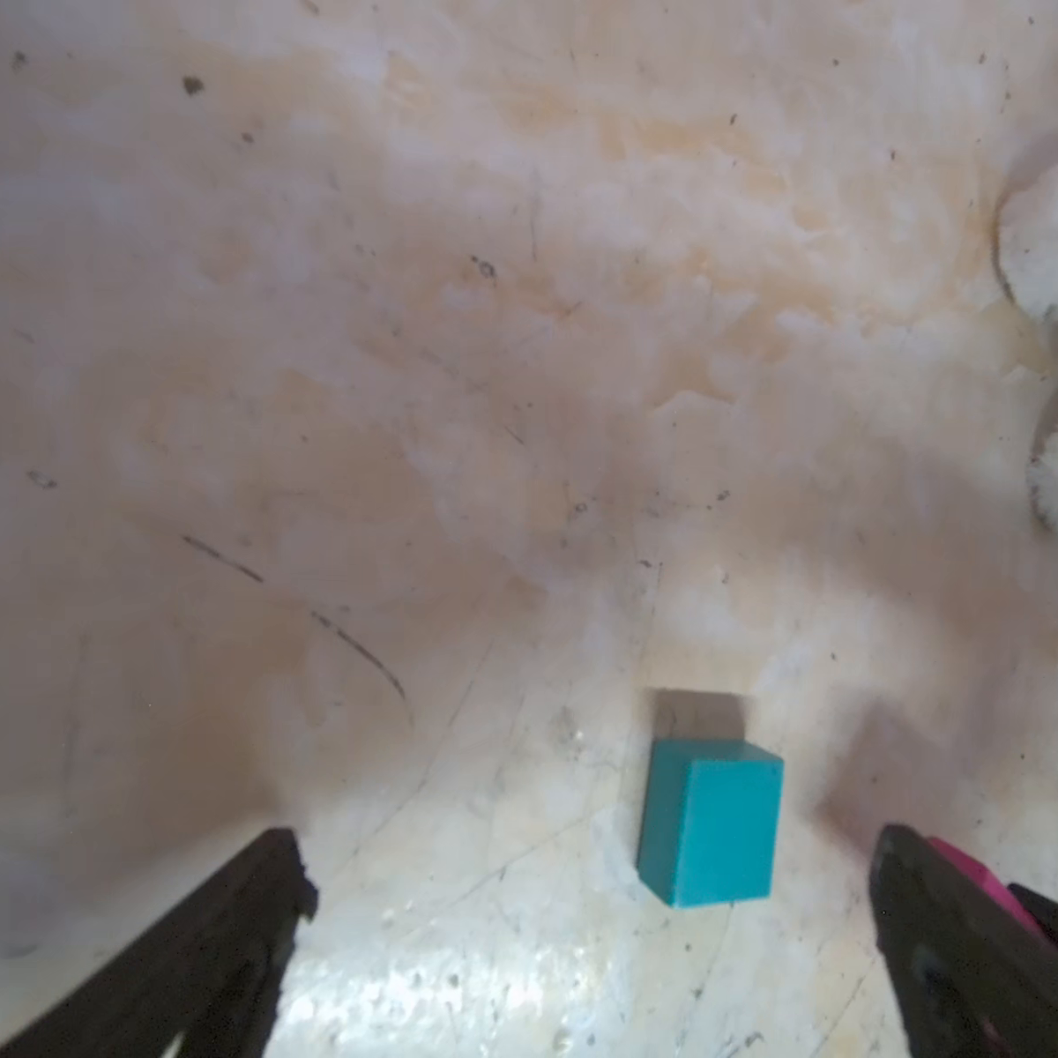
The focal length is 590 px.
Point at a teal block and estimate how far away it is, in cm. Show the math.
Pixel: (711, 825)
Edges: (641, 817), (777, 831)
Size in pixels = sqrt((777 - 641)**2 + (831 - 817)**2) = 137 px
Physical size ~ 3.2 cm
Depth = focal length * physical size / size in pixels = 590 * 3.2 / 137 = 13.8 cm
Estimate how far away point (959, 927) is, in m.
0.074
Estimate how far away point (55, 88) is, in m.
0.093
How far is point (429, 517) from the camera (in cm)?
11.9
